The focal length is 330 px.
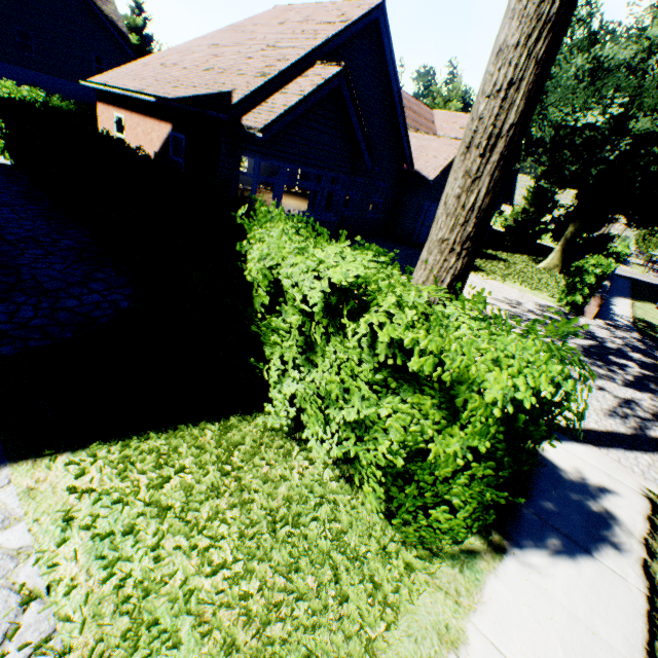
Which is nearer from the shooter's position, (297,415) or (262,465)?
(262,465)

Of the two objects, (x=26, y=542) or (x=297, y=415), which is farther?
(x=297, y=415)

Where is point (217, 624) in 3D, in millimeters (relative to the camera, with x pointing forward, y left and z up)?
(2297, 779, -2064)

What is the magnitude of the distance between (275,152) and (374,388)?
897cm

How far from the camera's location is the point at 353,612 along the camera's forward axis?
8.34 feet

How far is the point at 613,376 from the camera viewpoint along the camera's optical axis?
8.01 metres

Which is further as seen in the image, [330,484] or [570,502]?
[570,502]

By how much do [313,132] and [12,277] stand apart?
8516 mm

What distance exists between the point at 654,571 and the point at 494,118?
4802mm

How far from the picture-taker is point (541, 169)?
88.6 feet

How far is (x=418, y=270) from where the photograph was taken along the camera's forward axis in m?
3.61

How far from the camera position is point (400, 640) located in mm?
2432

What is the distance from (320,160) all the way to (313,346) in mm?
9350

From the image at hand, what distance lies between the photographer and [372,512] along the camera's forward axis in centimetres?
332

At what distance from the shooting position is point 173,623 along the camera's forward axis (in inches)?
89.8

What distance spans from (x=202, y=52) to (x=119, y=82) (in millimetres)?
3517

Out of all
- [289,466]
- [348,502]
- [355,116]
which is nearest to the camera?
[348,502]

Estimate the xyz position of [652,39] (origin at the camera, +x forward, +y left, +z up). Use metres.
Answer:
(15.94, -15.66, 14.02)

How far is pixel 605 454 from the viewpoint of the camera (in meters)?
5.02

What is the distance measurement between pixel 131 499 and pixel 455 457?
2827 millimetres

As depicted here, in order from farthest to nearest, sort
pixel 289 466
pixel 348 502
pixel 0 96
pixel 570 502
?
pixel 0 96 > pixel 570 502 > pixel 289 466 > pixel 348 502

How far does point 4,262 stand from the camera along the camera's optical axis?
19.7 ft

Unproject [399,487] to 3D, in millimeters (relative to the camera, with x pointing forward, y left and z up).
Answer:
(3205, -686, -1547)
